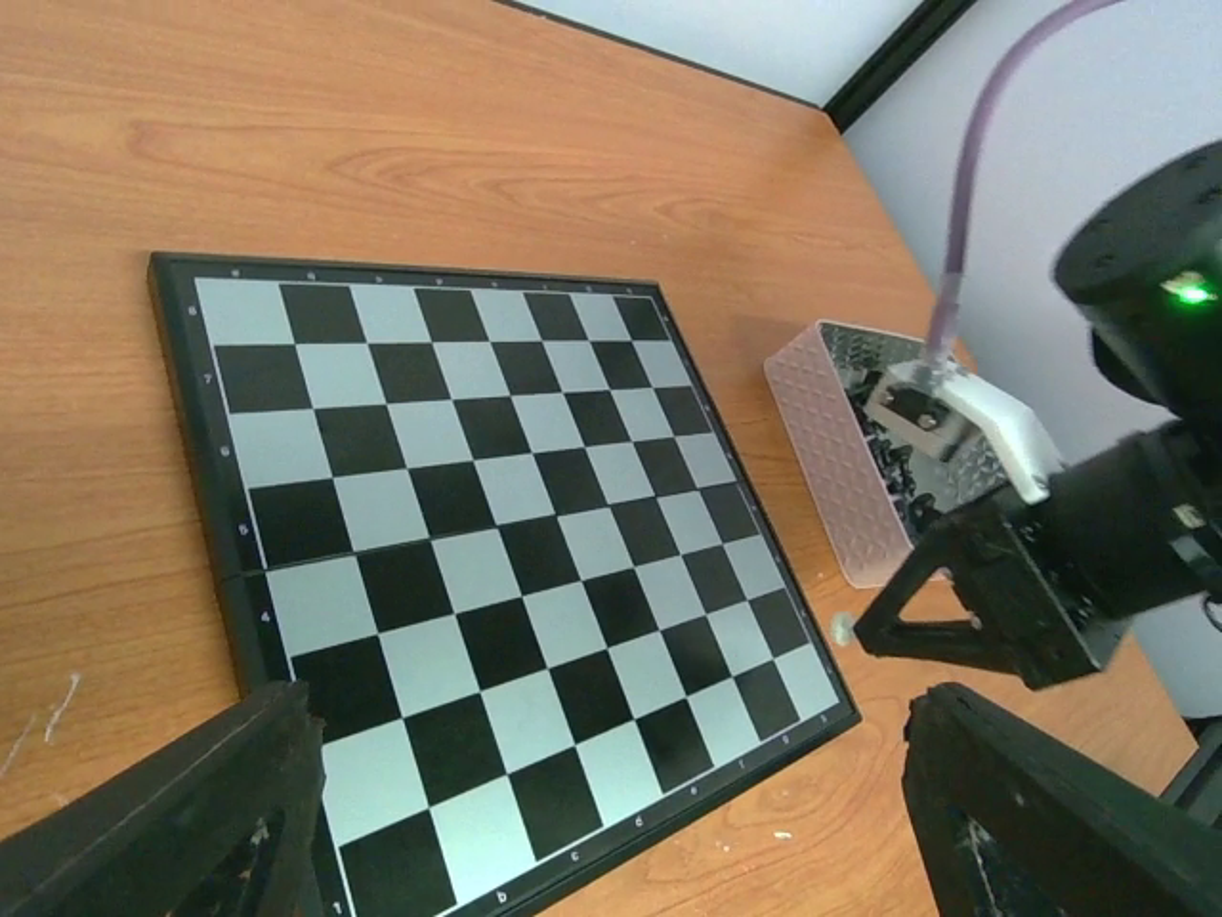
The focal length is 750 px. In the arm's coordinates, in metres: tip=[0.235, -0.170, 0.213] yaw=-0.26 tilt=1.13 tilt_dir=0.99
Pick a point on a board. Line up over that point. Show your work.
Board: at (485, 524)
Where the gripper would land: (288, 866)
Gap right in the image ≈ 0.052 m
Gap up in the image ≈ 0.134 m
Image right, in the arm's axes = (cos(yaw), sin(yaw)) = (cos(-0.26), sin(-0.26)) = (0.966, -0.257)
Image up, in the arm's axes = (-sin(yaw), cos(yaw)) = (0.257, 0.966)
Move = gap right · image right + gap up · image up = 0.052 · (0.966, -0.257) + 0.134 · (0.257, 0.966) = (0.085, 0.116) m
New position = tip + move = (0.235, -0.170) + (0.085, 0.116) = (0.320, -0.054) m
Length of the move = √(0.085² + 0.116²) = 0.144 m
Already lined up (within 0.02 m)? 0.144 ≥ 0.02, so no
